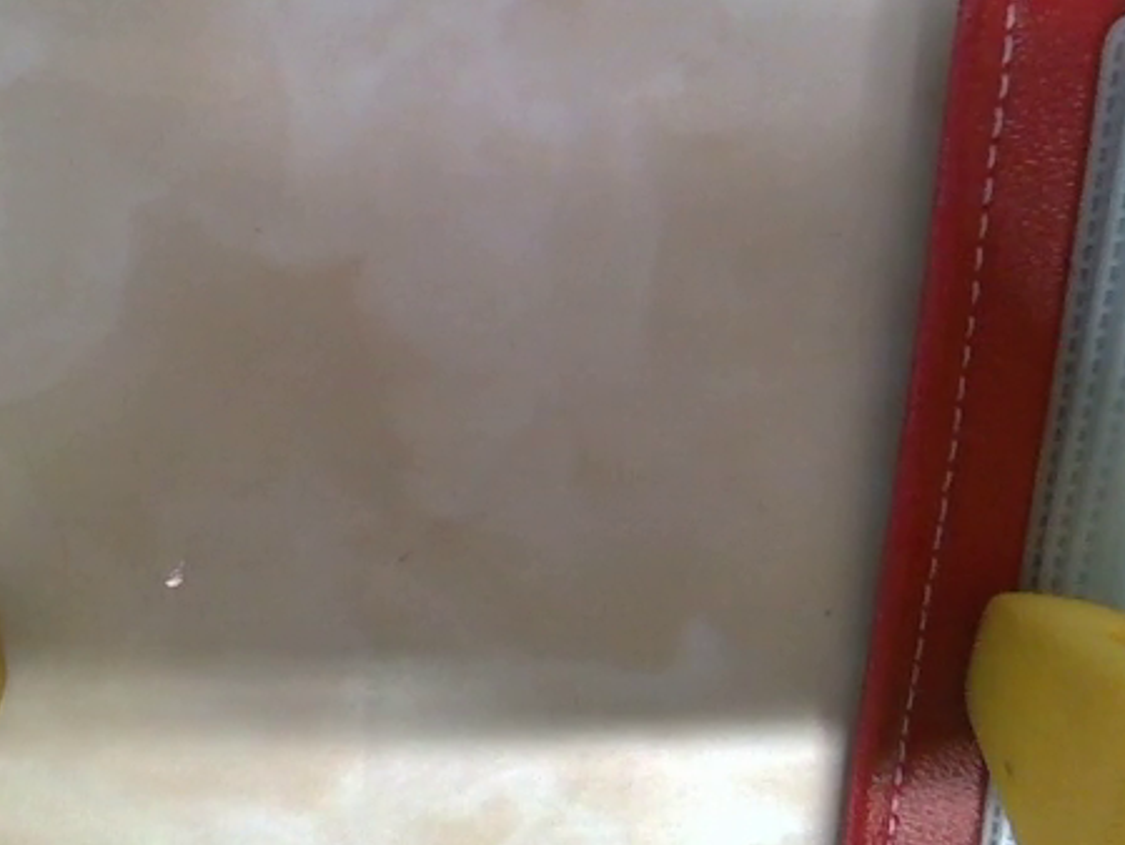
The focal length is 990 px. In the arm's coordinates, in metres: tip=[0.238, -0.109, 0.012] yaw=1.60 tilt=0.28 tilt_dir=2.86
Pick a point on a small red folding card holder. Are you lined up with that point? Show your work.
Small red folding card holder: pixel (1038, 11)
Where the gripper would land: (480, 619)
Offset right in the picture ~ 0.047 m
Offset up in the picture ~ 0.058 m
Picture right, in the arm's axes = (cos(yaw), sin(yaw)) = (cos(1.60), sin(1.60)) = (-0.029, 1.000)
Picture up, in the arm's axes = (-sin(yaw), cos(yaw)) = (-1.000, -0.029)
Move = offset right * picture right + offset up * picture up = 0.047 * (-0.029, 1.000) + 0.058 * (-1.000, -0.029) = (-0.059, 0.045) m
Target = tip + move = (0.238, -0.109) + (-0.059, 0.045) = (0.179, -0.064) m
Distance to move = sqrt((-0.059)**2 + 0.045**2) = 0.074 m
Lined up (within 0.02 m)? 0.074 >= 0.02, so no
